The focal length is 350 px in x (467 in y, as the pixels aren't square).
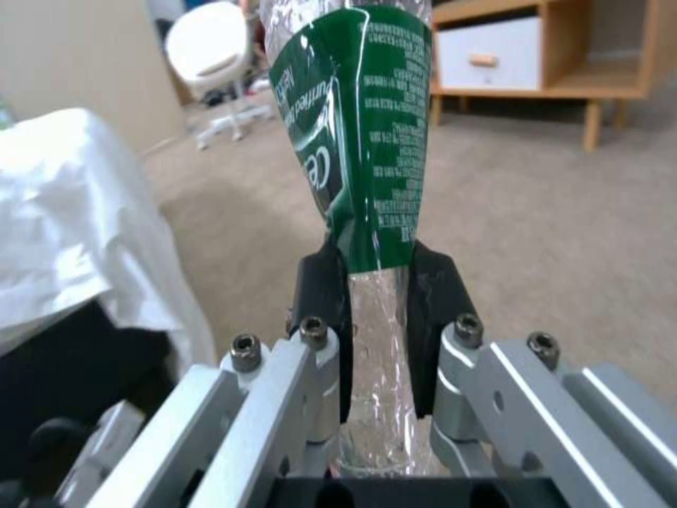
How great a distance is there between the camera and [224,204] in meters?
1.792

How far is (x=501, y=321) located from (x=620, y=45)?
3.418ft

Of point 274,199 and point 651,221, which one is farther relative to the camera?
point 274,199

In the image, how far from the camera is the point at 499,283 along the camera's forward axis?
2.786ft

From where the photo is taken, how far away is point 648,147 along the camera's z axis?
3.515 feet

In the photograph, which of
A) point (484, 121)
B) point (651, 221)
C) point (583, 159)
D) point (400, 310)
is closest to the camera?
point (400, 310)

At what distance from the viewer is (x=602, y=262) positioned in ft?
2.631

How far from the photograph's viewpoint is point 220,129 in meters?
2.997

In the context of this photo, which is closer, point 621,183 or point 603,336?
point 603,336

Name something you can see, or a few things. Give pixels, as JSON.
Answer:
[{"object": "bottle", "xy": [367, 142]}]

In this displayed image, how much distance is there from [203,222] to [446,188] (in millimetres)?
1157

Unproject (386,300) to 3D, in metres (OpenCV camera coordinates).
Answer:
(0.016, 0.011, 0.110)

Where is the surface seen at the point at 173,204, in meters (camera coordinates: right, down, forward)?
(-0.963, -0.231, 2.014)

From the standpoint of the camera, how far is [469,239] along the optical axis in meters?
1.009

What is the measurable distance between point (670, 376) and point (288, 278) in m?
0.917

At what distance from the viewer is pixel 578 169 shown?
109.0cm

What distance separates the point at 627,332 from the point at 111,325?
97.4cm

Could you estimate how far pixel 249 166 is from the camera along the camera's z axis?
6.911ft
